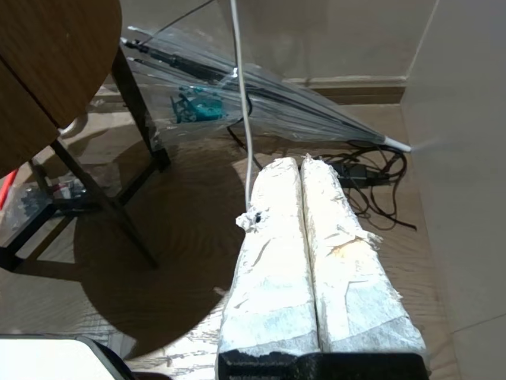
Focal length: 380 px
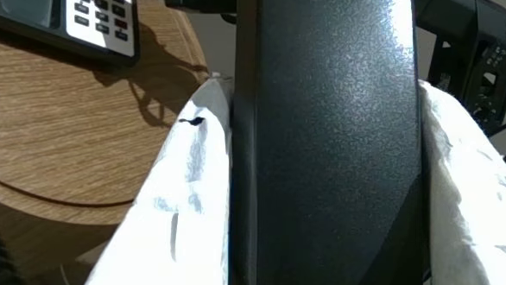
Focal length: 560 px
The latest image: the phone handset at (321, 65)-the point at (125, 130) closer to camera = phone handset at (321, 65)
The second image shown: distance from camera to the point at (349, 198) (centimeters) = 9.8
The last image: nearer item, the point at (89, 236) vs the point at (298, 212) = point at (298, 212)
